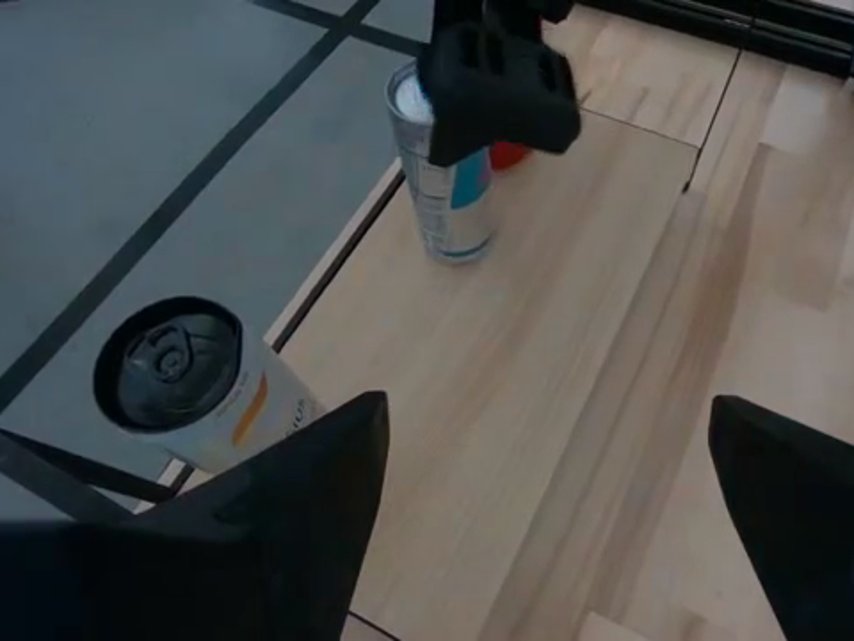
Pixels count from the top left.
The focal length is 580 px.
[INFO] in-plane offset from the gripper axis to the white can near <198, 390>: left 12.2 cm / down 3.6 cm
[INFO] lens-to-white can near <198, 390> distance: 20.3 cm
